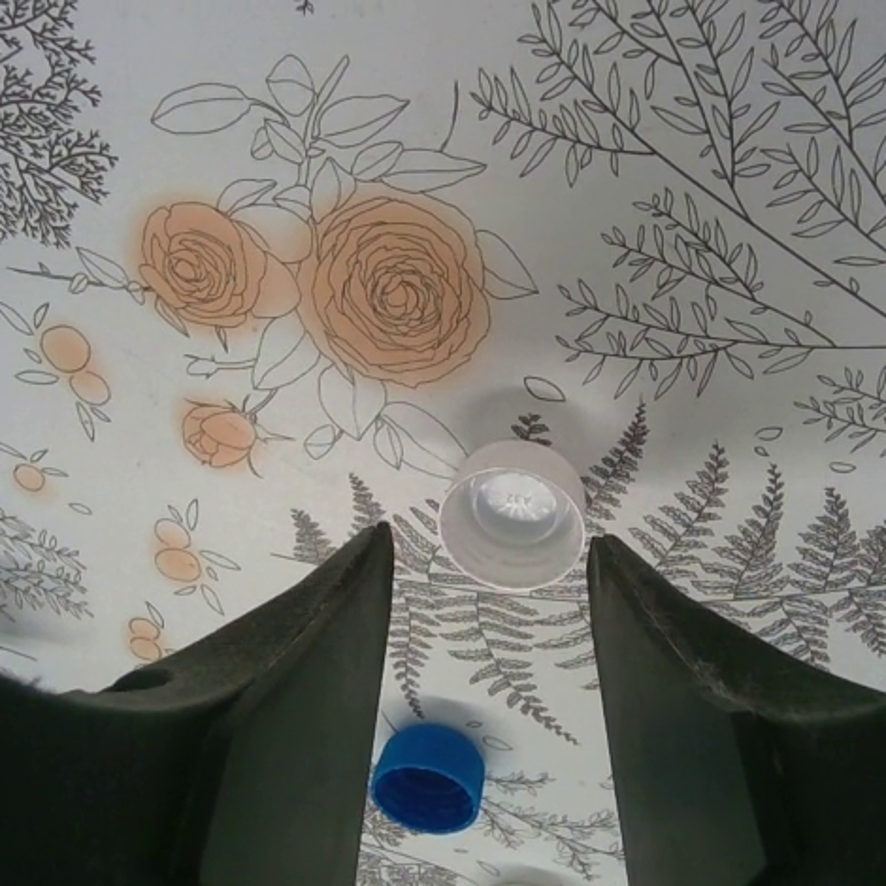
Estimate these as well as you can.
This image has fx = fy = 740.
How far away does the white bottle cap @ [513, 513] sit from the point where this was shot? Looks like 16.2 cm.
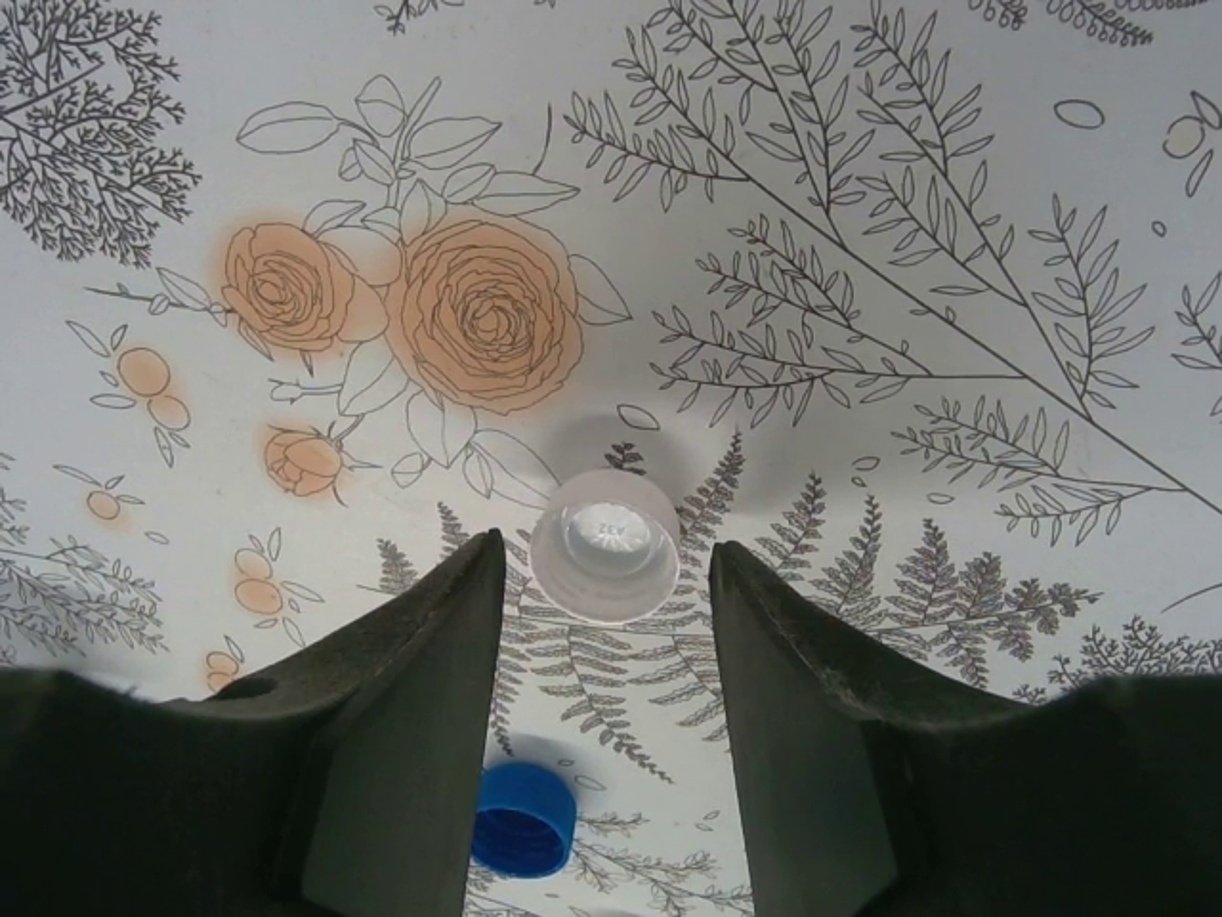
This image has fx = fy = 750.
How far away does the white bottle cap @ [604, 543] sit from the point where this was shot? Looks like 15.6 cm.
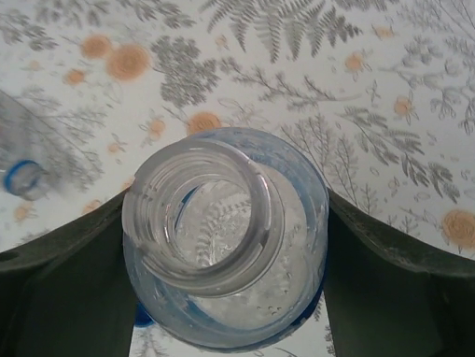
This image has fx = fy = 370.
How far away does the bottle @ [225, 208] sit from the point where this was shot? Looks like 11.2 cm.
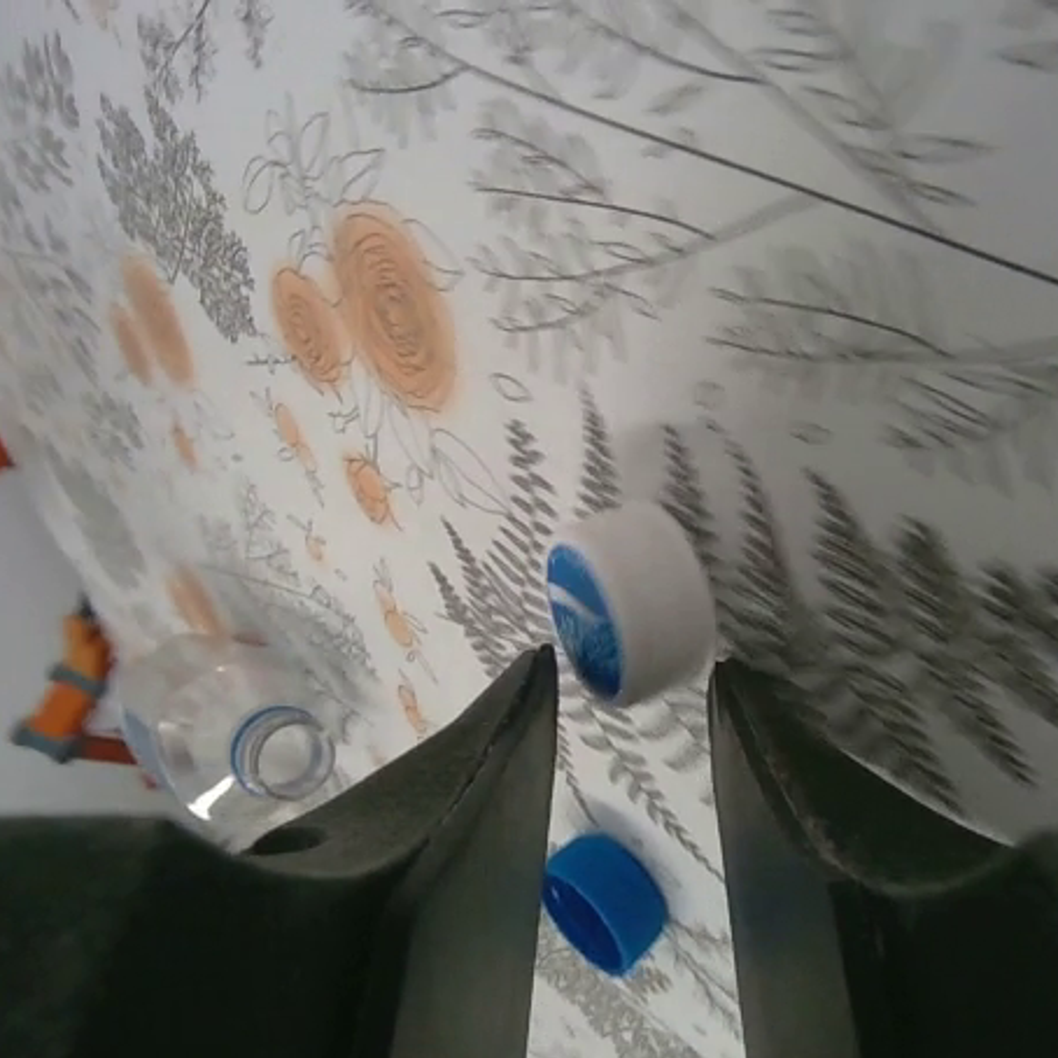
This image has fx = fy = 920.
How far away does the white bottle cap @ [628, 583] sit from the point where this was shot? Looks like 13.4 cm.
